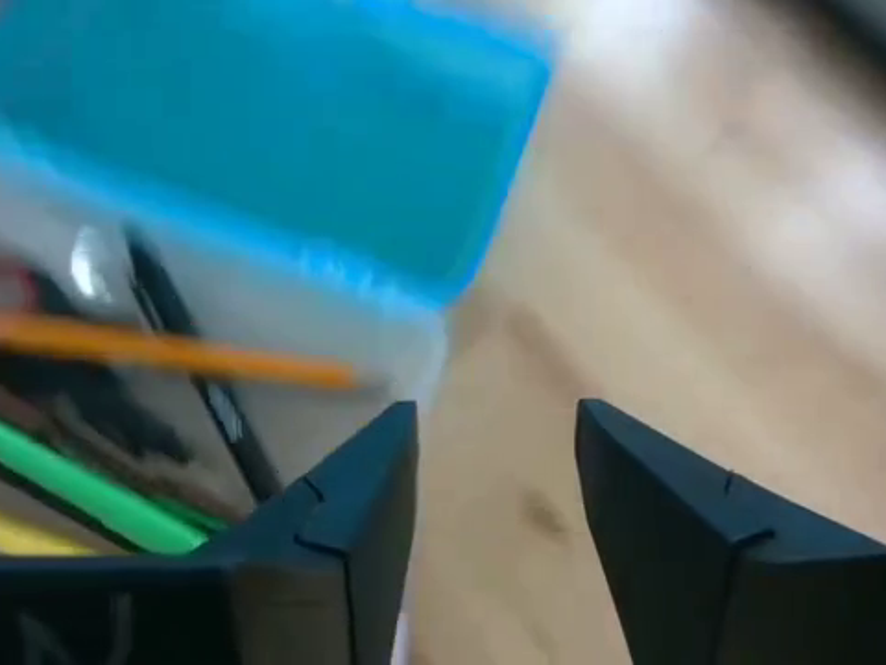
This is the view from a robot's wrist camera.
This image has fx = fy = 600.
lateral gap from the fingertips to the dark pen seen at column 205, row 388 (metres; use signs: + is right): -0.098
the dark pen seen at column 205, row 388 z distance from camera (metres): 0.212
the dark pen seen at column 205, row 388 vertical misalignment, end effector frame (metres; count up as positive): -0.038
